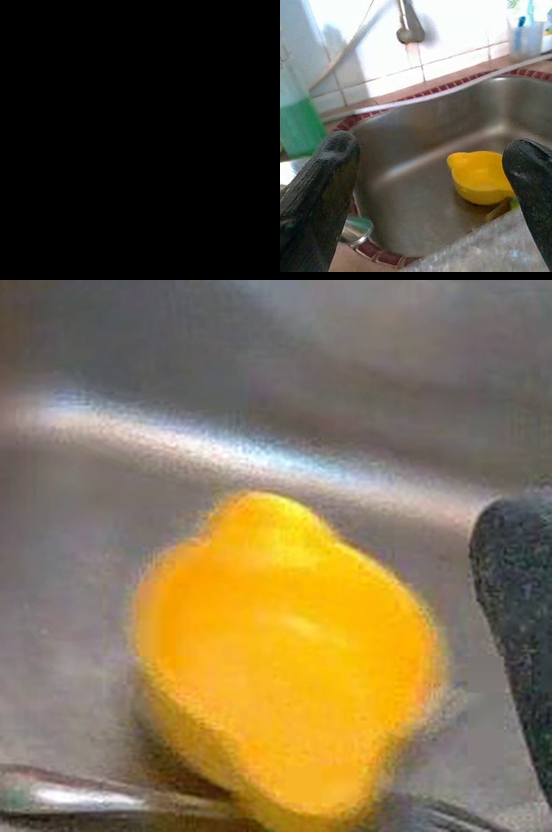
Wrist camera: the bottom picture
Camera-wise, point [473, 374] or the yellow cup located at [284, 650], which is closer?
The yellow cup located at [284, 650]
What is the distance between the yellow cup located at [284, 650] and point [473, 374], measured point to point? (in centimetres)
About 15.0 centimetres
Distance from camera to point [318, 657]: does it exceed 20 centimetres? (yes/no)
Yes
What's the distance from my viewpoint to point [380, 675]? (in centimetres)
About 33.5 centimetres
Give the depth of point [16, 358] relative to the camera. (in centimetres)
About 42.8 centimetres
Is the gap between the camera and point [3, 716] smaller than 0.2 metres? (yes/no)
No
